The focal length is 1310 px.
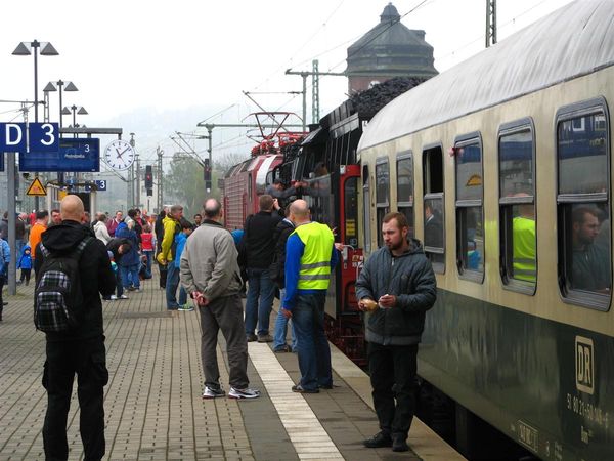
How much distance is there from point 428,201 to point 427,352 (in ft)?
4.03

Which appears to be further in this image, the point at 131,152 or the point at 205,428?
the point at 131,152

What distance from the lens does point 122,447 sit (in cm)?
952

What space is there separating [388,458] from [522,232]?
218cm

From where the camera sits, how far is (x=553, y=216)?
6.67 metres

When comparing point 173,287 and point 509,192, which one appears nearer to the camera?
point 509,192

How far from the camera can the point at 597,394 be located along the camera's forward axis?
5.96 m

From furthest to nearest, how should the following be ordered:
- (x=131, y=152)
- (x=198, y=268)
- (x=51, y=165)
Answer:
(x=131, y=152) > (x=51, y=165) > (x=198, y=268)

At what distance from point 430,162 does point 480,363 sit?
7.51ft

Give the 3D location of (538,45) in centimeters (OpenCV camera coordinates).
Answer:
(130, -104, 737)

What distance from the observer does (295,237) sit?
1188 centimetres

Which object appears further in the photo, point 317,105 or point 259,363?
point 317,105

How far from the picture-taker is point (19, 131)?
84.8ft

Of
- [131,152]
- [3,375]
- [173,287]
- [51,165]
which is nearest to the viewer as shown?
[3,375]

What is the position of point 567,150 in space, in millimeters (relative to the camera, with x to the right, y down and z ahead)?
(1278, -394, 6453)

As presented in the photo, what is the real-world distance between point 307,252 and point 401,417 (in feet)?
10.6

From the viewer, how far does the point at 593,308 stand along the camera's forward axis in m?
6.01

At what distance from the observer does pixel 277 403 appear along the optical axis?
11.5m

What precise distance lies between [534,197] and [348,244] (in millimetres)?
8891

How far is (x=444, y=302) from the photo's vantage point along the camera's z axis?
32.0 ft

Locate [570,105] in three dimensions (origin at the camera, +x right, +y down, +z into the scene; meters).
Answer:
(1.28, -0.61, 6.39)

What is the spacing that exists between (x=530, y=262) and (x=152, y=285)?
2593cm

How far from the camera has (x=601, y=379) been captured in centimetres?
589
